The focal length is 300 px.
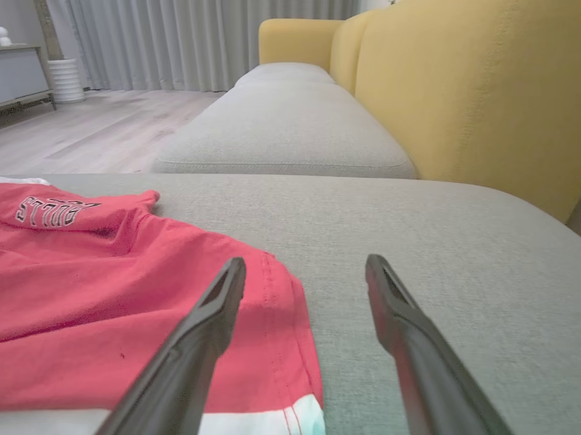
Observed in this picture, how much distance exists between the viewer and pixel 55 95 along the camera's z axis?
9.213ft

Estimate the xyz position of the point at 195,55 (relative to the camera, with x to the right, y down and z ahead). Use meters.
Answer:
(-1.027, -1.762, 3.400)

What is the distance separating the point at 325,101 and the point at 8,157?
1.75 meters

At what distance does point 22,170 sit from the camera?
146.8cm

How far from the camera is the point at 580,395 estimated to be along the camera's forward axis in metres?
0.15

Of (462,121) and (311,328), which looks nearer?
(311,328)

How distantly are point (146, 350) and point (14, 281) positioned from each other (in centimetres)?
10.3

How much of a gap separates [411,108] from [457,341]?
674mm

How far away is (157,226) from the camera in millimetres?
224

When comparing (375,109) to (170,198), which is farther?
(375,109)

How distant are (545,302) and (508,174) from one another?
41.3cm

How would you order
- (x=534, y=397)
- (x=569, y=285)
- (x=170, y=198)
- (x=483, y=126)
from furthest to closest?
(x=483, y=126) → (x=170, y=198) → (x=569, y=285) → (x=534, y=397)

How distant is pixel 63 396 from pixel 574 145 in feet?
2.46

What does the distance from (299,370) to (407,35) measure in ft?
2.95

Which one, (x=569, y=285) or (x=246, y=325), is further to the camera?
(x=569, y=285)

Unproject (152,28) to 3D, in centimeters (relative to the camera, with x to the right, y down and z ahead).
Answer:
(-145.0, -199.1, 330.2)

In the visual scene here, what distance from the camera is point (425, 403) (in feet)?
0.19

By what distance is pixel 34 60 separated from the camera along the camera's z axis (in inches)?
95.24

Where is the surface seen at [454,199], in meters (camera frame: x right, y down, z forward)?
(0.207, -0.023, 0.371)

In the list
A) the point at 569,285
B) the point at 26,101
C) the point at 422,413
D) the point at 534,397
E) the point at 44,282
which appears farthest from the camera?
the point at 26,101

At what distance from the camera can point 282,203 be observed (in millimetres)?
332

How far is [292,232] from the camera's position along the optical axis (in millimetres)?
278

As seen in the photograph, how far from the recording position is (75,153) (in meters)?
1.67
